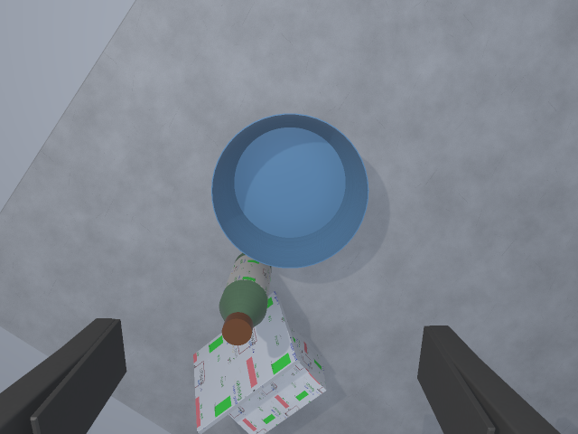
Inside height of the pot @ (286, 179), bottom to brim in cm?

around 6.9 centimeters

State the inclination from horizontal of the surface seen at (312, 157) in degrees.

around 0°

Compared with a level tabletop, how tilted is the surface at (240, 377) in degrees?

around 67°

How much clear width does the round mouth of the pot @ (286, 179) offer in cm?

around 17.7 centimeters

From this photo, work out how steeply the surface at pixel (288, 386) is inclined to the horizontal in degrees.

around 0°

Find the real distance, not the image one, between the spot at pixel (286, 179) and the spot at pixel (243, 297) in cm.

around 17.0 centimeters

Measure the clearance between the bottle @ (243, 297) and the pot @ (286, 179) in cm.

around 1.5 centimeters

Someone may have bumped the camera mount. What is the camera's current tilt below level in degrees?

around 75°

